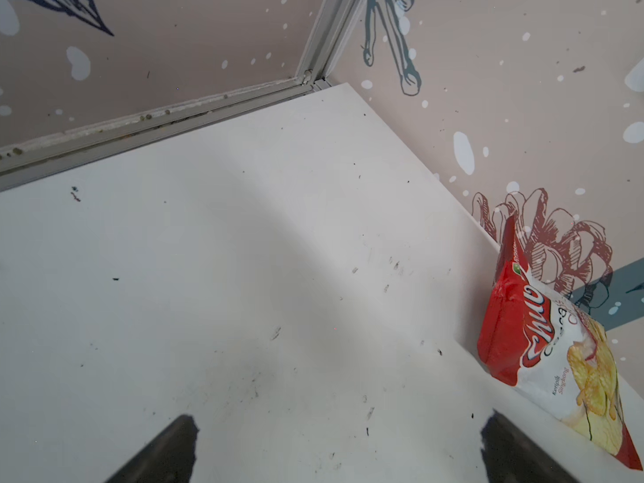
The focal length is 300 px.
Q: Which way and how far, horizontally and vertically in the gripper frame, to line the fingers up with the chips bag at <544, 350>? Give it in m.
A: 0.237m to the right / 0.151m down
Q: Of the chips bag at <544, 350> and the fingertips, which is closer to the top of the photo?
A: the chips bag at <544, 350>
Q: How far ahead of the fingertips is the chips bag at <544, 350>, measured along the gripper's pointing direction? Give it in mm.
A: 194mm
